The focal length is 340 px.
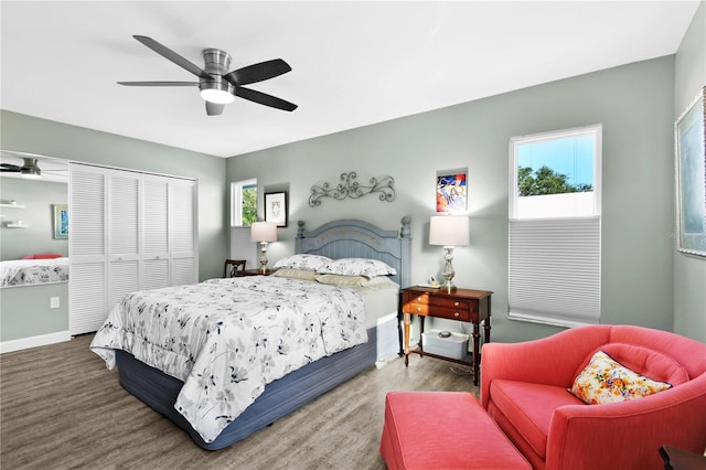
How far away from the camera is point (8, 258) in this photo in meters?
3.88

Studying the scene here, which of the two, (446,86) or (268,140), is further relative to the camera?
(268,140)

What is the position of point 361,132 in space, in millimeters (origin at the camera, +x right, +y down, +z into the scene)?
(105, -1298, 4320)

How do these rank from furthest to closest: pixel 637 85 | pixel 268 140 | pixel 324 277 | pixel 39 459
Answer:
pixel 268 140 > pixel 324 277 > pixel 637 85 > pixel 39 459

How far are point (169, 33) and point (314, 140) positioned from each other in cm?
259

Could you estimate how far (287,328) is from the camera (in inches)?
95.3

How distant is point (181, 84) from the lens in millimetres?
2412

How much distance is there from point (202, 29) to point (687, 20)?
10.3 ft

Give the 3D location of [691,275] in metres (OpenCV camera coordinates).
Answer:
(2.14, 0.25, 2.15)

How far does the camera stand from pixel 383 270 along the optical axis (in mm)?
3723

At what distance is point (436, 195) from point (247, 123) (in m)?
2.43

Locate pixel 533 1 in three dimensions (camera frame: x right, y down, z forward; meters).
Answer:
(1.07, -1.38, 2.02)

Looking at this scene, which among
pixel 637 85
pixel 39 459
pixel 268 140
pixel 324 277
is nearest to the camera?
pixel 39 459

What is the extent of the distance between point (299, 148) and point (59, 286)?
11.5 feet

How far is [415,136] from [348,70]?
4.26 ft

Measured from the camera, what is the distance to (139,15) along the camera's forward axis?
212 cm

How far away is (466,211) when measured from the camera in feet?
11.5

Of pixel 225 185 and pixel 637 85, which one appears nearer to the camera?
pixel 637 85

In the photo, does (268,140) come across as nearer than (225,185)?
Yes

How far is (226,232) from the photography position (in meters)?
6.07

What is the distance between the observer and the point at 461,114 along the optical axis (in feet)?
11.6

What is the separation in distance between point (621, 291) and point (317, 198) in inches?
137

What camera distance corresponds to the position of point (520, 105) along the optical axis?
3.20m
